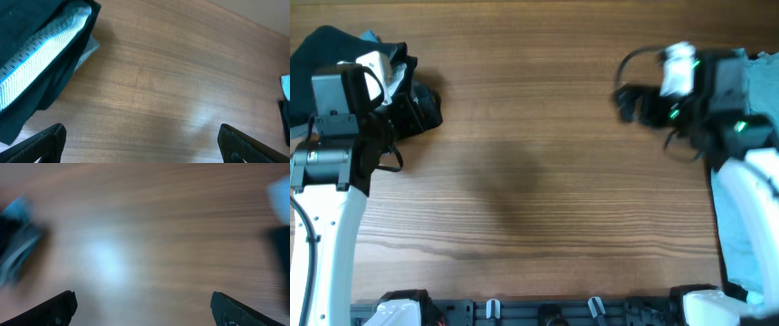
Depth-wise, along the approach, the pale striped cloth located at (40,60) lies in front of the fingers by 3.9 in.
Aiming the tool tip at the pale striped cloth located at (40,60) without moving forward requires 4.6 in to the left and 0.3 in up.
